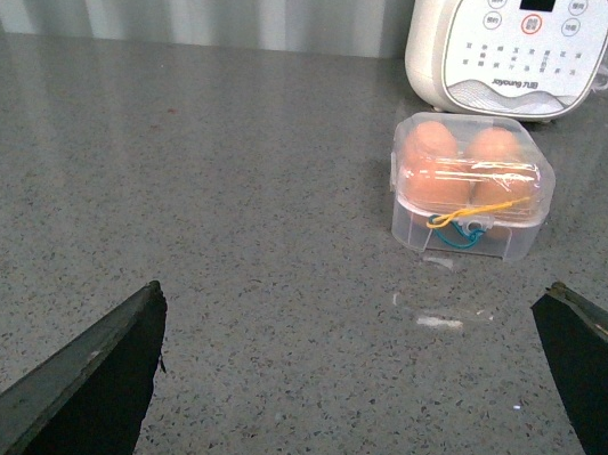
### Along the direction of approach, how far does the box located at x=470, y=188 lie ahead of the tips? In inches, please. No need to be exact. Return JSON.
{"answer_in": 7}

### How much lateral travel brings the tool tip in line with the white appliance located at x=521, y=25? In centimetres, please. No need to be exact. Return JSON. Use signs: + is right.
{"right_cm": 20}

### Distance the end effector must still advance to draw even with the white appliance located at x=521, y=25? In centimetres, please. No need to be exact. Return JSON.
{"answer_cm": 39}

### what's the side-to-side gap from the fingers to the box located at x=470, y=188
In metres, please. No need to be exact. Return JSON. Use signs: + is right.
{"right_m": 0.09}

